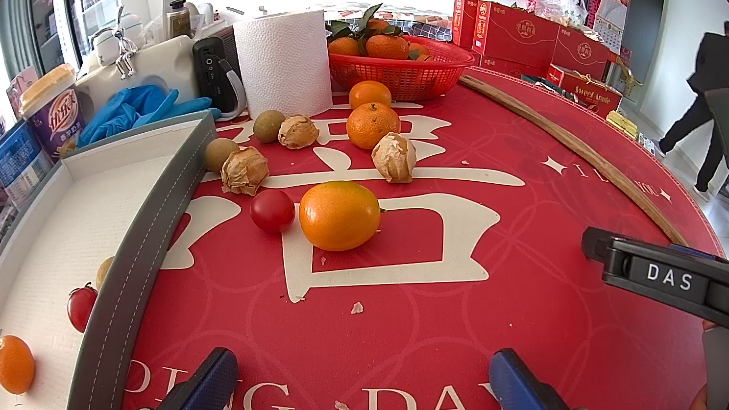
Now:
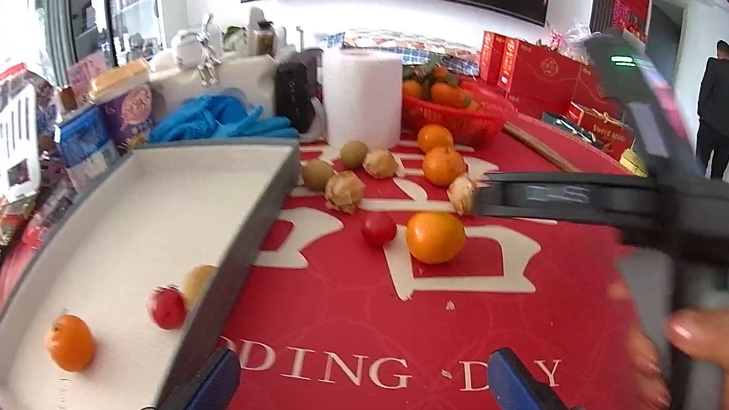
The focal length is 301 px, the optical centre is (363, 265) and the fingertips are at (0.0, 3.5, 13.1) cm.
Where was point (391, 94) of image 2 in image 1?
[312, 53]
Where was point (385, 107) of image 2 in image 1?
[306, 68]
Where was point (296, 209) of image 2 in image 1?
[200, 198]
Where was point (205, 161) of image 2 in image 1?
[123, 156]
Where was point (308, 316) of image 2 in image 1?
[185, 327]
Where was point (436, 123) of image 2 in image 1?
[371, 79]
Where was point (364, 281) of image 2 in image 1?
[252, 280]
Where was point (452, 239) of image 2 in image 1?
[356, 215]
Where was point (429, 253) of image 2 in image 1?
[325, 237]
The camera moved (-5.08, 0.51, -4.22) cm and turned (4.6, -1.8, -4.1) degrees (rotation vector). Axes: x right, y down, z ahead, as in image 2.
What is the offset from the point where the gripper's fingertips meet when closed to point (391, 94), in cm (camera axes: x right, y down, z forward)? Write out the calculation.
Same point in image 1: (312, 53)
Lens distortion: too large to triangulate
Depth: about 25.8 cm
Right of the camera: about 2.7 cm
Down from the camera: about -16.6 cm
Offset = (right, down, depth) - fingertips = (2.7, -16.6, 25.8) - (0.0, 3.5, 13.1) = (2.7, -20.1, 12.7) cm
Between the fingers? no
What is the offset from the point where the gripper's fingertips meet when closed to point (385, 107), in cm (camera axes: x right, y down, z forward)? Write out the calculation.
Same point in image 1: (306, 68)
Lens distortion: too large to triangulate
Depth: about 26.5 cm
Right of the camera: about 2.1 cm
Down from the camera: about -15.4 cm
Offset = (right, down, depth) - fingertips = (2.1, -15.4, 26.5) - (0.0, 3.5, 13.1) = (2.1, -18.9, 13.4) cm
Between the fingers? no
